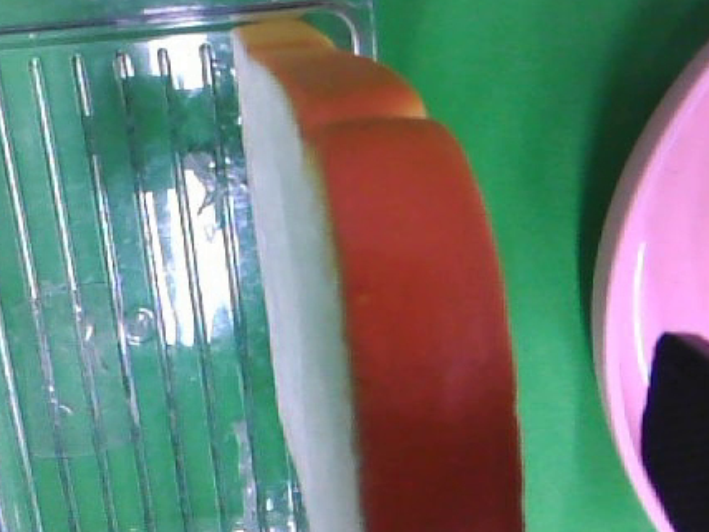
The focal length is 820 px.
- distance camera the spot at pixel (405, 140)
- Around 9.9 cm.
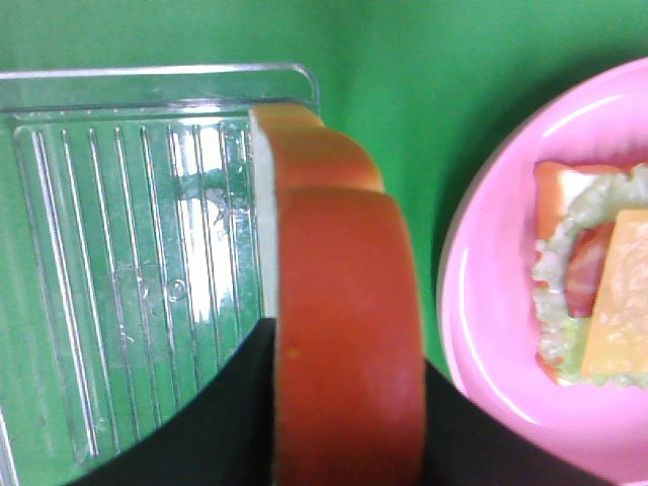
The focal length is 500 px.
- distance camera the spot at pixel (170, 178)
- Around 22.4 cm.
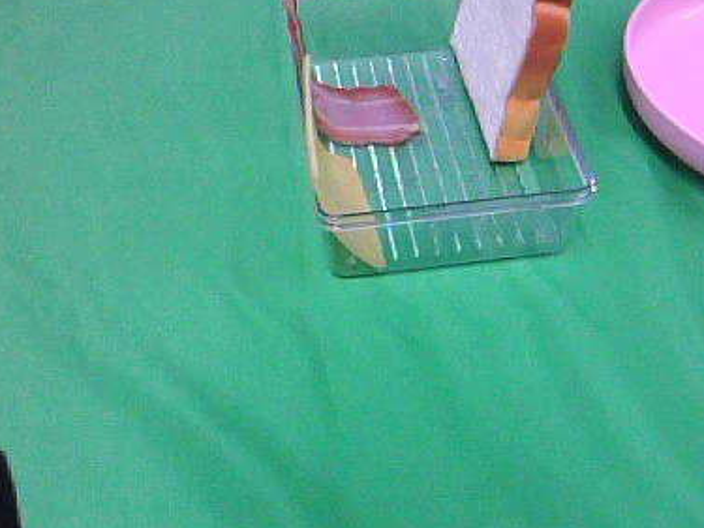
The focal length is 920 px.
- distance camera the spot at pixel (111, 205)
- Around 49.6 cm.
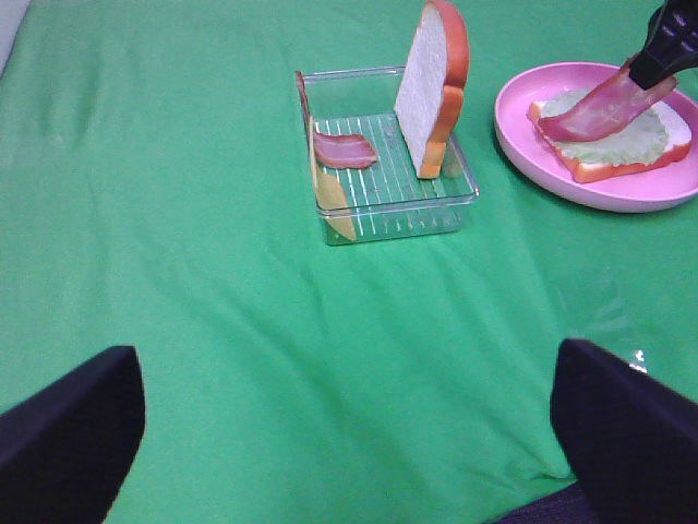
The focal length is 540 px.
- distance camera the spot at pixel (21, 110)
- Around 57.7 cm.
